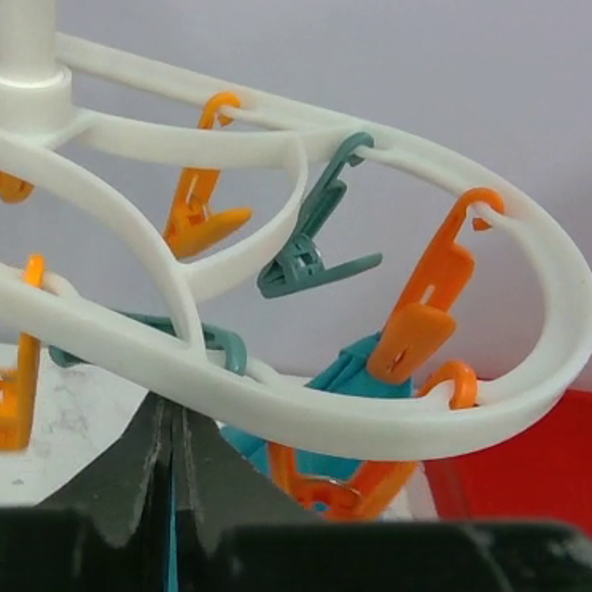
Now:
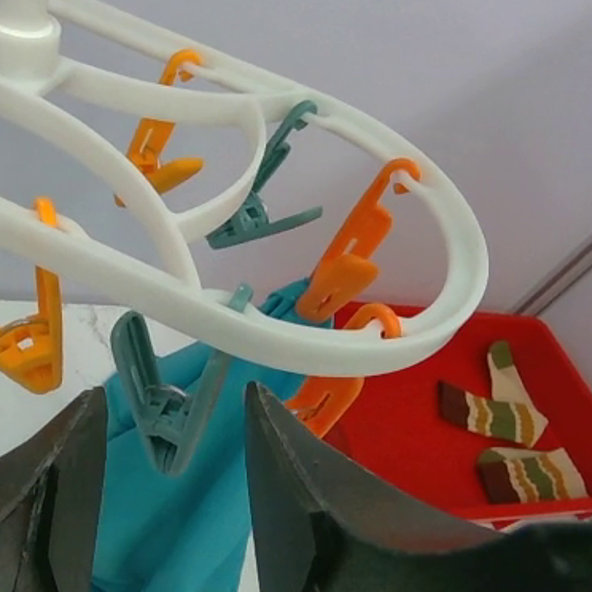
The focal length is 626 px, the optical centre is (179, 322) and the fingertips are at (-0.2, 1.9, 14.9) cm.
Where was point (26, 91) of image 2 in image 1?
[33, 145]
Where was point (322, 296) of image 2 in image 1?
[394, 354]
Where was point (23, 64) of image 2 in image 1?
[28, 117]
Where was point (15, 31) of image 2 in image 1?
[17, 82]
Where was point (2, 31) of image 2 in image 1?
[4, 84]
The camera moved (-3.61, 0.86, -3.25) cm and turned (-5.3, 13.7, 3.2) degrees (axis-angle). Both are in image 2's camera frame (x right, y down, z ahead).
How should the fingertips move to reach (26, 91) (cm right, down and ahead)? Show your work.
Match in image 1: (33, 145)
Lens distortion: small
With the camera's turn undone = (33, 145) rotated by (5.3, -13.7, -3.2) degrees = (-159, 74)
Shift in x = -159 - 26 = -185 px
Pixels from centre = -159 - 179 = -338 px
Depth = (focal length * move right - pixels from centre * move ahead) / shift = (626 * (-3.61) - (-338) * (-3.25)) / (-185) = (-2259.86 - 1098.5) / (-185) = -3358.36 / (-185) = 18.2 cm
Right of the camera = (x - centre x) * depth / focal length = (26 - 179) * 18.2 / 626 = -4.4 cm
Down from the camera = (y - centre y) * depth / focal length = (91 - 322) * 18.2 / 626 = -6.7 cm
From the fingertips = (right, down, depth) - fingertips = (-4.4, -6.7, 18.2) - (-0.2, 1.9, 14.9) = (-4.2, -8.6, 3.3) cm
If I closed now, would that point be between the fingertips? no
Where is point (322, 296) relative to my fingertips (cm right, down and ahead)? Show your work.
Match in image 1: (394, 354)
Lens distortion: small
With the camera's turn undone = (394, 354) rotated by (5.3, -13.7, -3.2) degrees = (236, 288)
Shift in x = 236 - 322 = -86 px
Pixels from centre = 236 - 179 = 57 px
Depth = (focal length * move right - pixels from centre * move ahead) / shift = (626 * (-3.61) - 57 * (-3.25)) / (-86) = (-2259.86 - (-185.25)) / (-86) = -2074.61 / (-86) = 24.1 cm
Right of the camera = (x - centre x) * depth / focal length = (322 - 179) * 24.1 / 626 = 5.5 cm
Down from the camera = (y - centre y) * depth / focal length = (296 - 322) * 24.1 / 626 = -1.0 cm
From the fingertips = (right, down, depth) - fingertips = (5.5, -1.0, 24.1) - (-0.2, 1.9, 14.9) = (5.7, -2.9, 9.2) cm
If I closed now, would that point be between the fingertips? no
